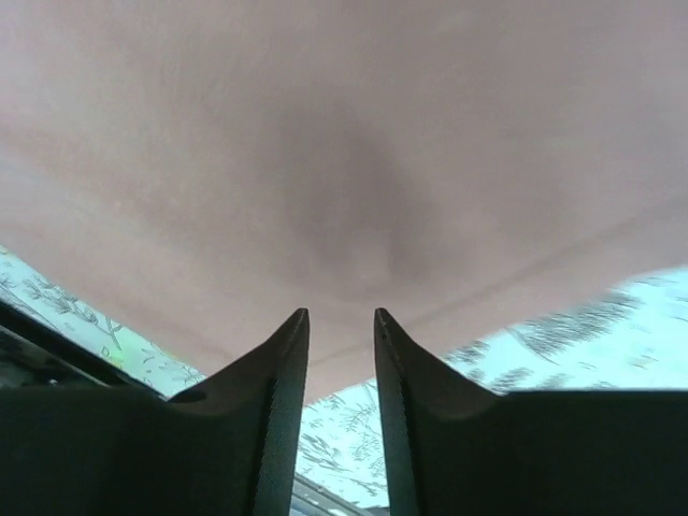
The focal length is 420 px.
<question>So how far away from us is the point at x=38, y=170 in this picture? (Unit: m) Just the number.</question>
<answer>0.159</answer>
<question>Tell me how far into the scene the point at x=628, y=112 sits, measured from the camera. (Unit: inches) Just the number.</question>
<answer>4.4</answer>
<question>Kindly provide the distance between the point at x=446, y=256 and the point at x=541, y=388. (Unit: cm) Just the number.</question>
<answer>9.8</answer>
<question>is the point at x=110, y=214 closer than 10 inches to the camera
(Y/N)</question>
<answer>Y</answer>
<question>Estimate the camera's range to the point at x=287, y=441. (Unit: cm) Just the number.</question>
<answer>9.8</answer>
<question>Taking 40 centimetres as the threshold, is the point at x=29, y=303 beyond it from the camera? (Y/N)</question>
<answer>N</answer>
